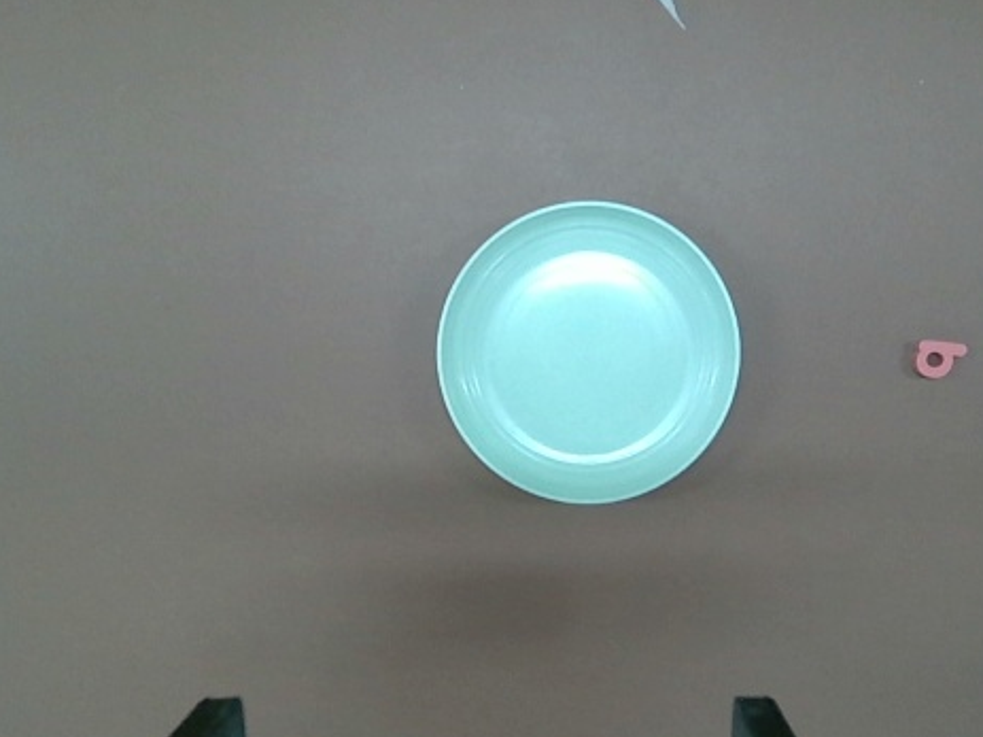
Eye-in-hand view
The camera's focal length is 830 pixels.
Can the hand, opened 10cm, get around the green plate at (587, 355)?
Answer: No
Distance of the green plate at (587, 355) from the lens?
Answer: 55.8cm
